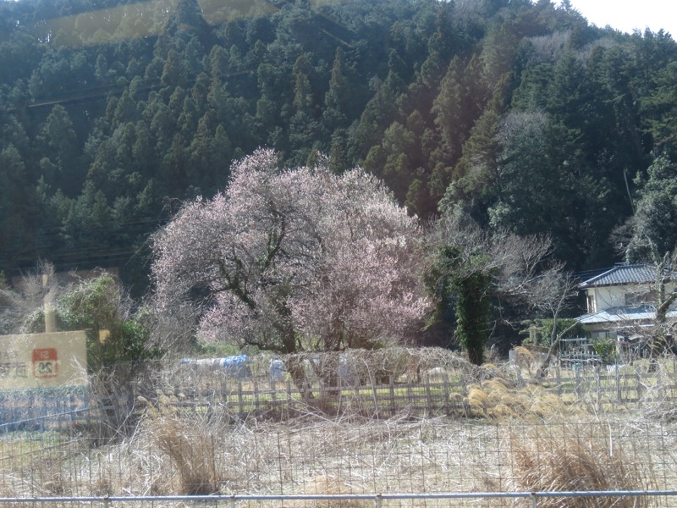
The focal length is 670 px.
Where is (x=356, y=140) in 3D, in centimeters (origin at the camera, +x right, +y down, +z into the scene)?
(104, -647, 3825)

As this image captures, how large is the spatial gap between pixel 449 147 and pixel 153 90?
58.7 feet

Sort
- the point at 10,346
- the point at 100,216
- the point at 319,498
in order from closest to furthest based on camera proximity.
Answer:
the point at 319,498, the point at 10,346, the point at 100,216

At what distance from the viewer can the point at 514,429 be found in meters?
6.06

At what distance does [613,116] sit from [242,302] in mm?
29828

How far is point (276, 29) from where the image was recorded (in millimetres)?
47812

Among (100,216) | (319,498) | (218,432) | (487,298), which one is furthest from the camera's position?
(100,216)

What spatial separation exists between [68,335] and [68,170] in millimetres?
22821

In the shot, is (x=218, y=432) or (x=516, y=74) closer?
(x=218, y=432)

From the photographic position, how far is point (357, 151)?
124 feet

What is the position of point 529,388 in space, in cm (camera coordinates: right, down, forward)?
(224, 158, 786)

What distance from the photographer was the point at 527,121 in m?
36.2

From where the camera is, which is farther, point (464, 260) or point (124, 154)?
point (124, 154)

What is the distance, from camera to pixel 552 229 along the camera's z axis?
34438 mm

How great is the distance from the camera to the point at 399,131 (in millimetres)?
37562

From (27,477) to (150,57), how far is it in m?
38.8

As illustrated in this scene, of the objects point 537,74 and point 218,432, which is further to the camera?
point 537,74

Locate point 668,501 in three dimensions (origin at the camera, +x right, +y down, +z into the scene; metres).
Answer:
(2.94, 2.21, 5.96)

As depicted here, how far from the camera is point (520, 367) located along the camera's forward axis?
491 inches

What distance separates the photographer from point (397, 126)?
123ft

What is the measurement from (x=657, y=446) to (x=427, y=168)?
31.3 m

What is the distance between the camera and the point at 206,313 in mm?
17188

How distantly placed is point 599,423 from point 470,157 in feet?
104
